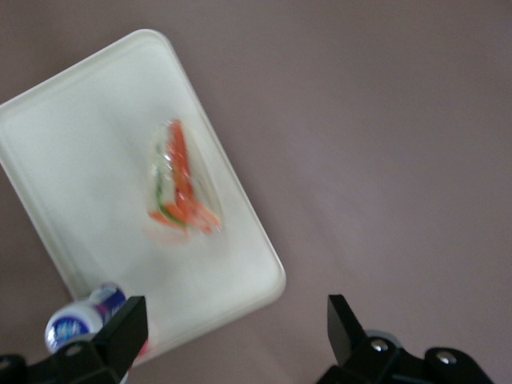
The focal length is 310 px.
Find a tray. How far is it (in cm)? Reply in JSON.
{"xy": [71, 152], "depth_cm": 39.8}
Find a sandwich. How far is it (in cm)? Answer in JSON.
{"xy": [181, 187], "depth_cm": 37.9}
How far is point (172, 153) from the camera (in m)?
0.388
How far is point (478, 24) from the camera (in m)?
0.379
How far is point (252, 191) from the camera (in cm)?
39.7
